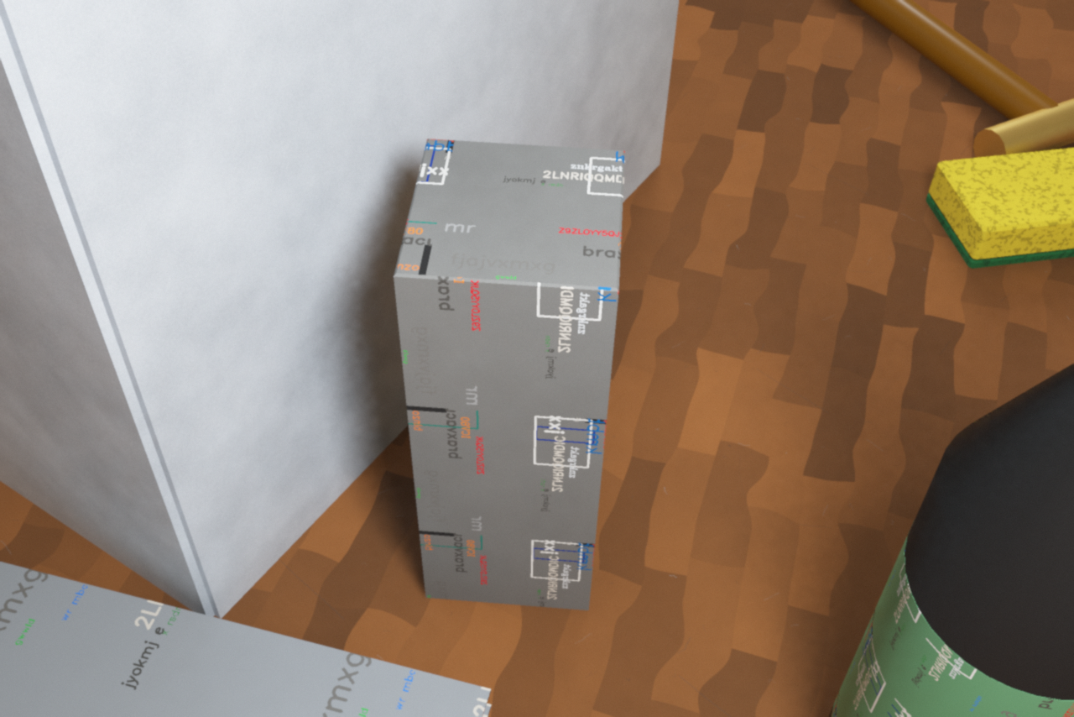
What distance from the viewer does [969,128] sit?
75.9cm

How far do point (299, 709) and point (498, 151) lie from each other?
0.763 feet

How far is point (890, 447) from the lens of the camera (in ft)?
1.88

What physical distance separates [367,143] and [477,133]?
82 millimetres

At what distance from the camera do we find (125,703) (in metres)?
0.46

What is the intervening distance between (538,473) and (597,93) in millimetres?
250

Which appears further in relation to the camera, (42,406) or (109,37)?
(42,406)

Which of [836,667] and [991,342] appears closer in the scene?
[836,667]

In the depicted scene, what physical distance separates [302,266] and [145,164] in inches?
3.92

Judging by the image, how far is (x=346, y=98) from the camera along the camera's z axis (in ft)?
1.39

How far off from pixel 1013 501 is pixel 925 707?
90mm

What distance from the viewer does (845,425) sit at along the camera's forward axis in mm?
582

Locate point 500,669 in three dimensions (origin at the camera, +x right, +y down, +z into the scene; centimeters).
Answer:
(-1.5, 13.1, 48.7)

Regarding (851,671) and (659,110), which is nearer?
(851,671)

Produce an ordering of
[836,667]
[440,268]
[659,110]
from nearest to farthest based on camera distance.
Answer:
[440,268] < [836,667] < [659,110]

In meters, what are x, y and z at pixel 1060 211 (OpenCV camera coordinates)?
(0.297, -0.084, 0.654)

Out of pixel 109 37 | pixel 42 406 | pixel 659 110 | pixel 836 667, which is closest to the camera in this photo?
pixel 109 37

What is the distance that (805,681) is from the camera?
19.11 inches

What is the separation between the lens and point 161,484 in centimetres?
43.0

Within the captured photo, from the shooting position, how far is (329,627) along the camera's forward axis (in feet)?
1.64

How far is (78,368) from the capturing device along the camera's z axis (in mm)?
401

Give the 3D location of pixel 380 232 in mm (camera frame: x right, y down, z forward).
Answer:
(-65, -52, 480)

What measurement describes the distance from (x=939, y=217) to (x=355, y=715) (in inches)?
17.77
